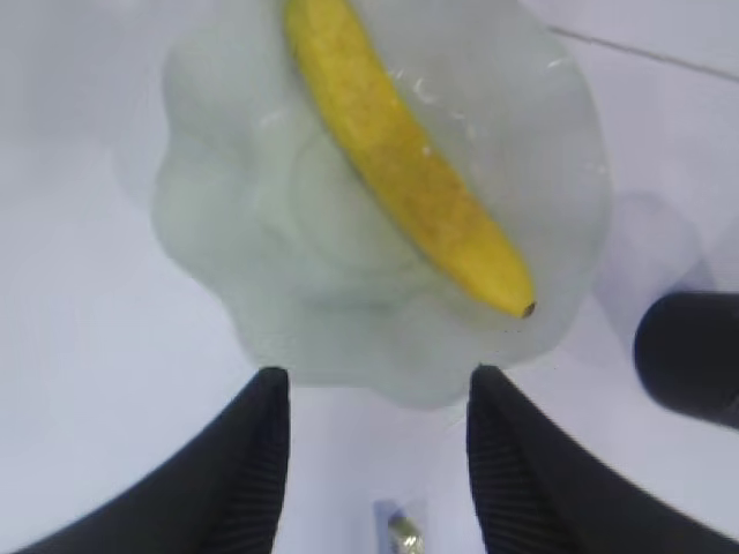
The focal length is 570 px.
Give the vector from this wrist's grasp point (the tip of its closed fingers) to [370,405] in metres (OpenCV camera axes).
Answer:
(-0.002, 0.048, 0.186)

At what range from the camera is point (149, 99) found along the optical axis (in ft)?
0.934

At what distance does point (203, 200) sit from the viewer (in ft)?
0.948

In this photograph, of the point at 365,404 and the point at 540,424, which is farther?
the point at 365,404

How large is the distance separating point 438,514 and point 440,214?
6.53 inches

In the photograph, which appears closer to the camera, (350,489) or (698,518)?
(350,489)

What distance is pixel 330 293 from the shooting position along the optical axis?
303mm

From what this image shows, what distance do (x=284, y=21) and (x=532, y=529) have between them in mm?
273

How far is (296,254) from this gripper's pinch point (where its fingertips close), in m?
0.187

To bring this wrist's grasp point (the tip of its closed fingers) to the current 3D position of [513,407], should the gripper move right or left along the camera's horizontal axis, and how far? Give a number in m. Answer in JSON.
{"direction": "right", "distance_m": 0.022}

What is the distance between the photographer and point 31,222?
269mm

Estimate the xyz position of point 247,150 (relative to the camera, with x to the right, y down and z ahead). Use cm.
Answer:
(-6.3, -5.6, 29.2)

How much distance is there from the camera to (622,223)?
0.353 metres

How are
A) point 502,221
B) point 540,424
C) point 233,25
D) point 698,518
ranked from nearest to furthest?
point 540,424 < point 233,25 < point 502,221 < point 698,518

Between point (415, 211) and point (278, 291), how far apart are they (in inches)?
3.24

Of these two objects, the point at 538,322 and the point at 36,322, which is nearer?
the point at 36,322

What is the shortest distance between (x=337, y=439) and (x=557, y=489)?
23.9 centimetres

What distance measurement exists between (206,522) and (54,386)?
0.791 feet

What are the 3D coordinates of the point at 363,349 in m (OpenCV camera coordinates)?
(-0.004, 0.049, 0.307)

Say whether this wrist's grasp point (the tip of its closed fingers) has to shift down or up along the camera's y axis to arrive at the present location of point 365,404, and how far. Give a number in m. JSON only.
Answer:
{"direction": "down", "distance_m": 0.047}

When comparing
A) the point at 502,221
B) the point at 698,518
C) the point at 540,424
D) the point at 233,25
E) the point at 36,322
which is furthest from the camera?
the point at 698,518

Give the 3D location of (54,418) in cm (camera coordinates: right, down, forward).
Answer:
(-14.7, 7.5, 26.9)

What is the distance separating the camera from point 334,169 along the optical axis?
1.008 feet

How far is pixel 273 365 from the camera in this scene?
295 millimetres

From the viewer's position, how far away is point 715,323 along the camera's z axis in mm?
301

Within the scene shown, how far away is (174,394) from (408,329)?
125mm

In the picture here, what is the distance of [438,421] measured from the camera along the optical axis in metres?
0.316
